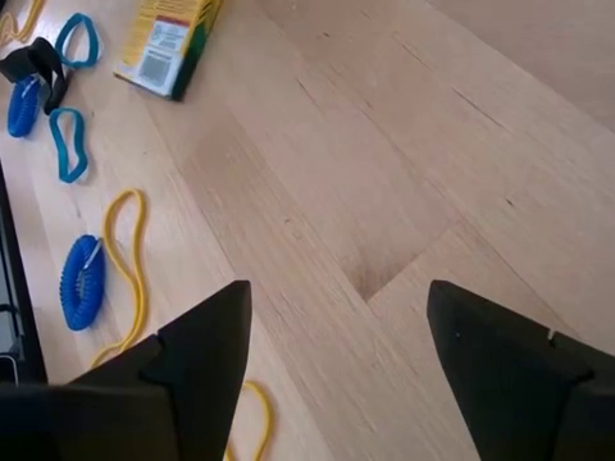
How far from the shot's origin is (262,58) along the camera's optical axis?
0.695ft

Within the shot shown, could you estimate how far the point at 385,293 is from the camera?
15.5cm

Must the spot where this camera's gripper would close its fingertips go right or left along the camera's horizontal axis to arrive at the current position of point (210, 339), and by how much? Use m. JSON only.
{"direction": "left", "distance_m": 0.027}

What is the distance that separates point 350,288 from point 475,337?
0.08 m

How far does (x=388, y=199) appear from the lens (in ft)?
0.52

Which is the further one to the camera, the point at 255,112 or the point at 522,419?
the point at 255,112

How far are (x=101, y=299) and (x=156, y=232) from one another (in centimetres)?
6.6

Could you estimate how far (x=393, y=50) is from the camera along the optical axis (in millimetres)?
168

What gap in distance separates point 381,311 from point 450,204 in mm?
46

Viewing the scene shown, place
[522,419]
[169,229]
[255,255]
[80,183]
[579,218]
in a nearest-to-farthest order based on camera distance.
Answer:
[522,419]
[579,218]
[255,255]
[169,229]
[80,183]

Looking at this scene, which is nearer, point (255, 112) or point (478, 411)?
point (478, 411)

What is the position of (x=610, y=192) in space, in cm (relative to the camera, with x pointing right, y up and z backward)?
(8.7, 1.1, -11.9)

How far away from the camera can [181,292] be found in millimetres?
221

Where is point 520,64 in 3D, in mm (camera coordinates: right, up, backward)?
(71, 56, -139)

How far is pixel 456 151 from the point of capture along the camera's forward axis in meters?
0.15

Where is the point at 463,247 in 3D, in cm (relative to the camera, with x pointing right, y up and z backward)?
(5.3, -0.6, -14.1)

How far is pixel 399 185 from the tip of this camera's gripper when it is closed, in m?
0.07

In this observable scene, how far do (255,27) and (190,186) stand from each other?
0.300 feet

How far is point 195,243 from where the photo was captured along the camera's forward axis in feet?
0.72

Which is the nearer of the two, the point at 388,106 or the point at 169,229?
the point at 388,106

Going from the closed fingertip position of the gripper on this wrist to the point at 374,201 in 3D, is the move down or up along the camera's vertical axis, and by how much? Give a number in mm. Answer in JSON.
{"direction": "up", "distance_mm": 29}

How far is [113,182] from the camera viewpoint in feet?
0.91

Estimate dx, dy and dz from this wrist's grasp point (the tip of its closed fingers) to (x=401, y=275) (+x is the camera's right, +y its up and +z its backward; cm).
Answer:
(2.4, 0.1, -4.3)

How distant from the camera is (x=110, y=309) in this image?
0.26 metres

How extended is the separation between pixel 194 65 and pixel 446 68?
152 millimetres

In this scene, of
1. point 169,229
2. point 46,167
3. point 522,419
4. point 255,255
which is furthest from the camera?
point 46,167

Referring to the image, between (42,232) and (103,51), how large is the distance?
15.0cm
